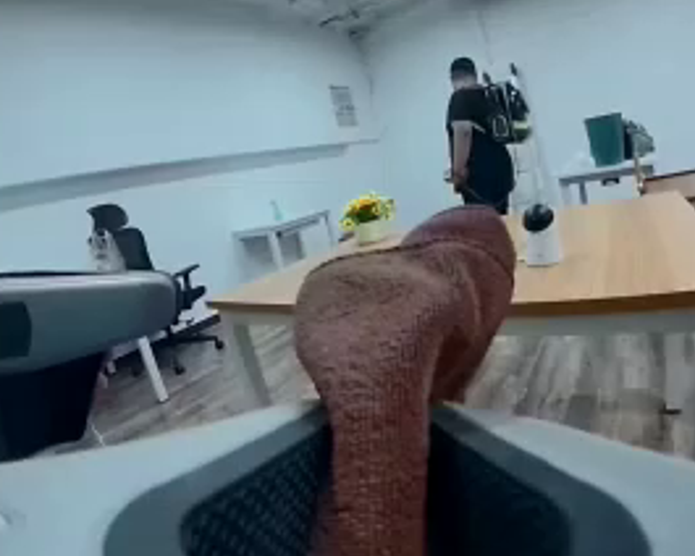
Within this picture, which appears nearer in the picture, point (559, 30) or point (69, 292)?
point (69, 292)

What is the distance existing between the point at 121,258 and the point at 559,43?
460.0 centimetres

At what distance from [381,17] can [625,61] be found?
10.337 feet

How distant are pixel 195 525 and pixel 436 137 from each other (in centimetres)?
511.0

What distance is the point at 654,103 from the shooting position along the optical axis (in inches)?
121.53

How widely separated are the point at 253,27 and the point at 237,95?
2.751 feet

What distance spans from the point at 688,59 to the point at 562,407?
152.66 inches

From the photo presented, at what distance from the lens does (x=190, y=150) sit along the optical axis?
315.7 centimetres

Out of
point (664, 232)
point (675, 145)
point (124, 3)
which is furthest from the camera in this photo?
point (675, 145)

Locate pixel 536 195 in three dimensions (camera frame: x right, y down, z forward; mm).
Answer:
(2163, -900, 4155)

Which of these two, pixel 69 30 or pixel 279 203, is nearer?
pixel 69 30

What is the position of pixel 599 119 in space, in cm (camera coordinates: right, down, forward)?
(136.9, -82.4, 177.9)

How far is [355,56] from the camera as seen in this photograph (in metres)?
4.744

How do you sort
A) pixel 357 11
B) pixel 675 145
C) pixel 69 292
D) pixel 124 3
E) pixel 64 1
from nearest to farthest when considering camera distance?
pixel 69 292
pixel 64 1
pixel 124 3
pixel 675 145
pixel 357 11

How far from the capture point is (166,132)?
2.992 meters

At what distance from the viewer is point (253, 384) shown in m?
1.174

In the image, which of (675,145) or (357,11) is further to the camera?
(357,11)

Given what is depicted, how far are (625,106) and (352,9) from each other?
3251mm

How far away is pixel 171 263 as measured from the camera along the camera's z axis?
311.8 centimetres

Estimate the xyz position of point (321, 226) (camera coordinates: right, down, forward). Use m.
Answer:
(-0.298, -0.565, 4.416)

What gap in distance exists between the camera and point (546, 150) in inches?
155.83

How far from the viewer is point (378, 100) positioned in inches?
197.80

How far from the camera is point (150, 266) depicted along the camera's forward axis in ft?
8.055
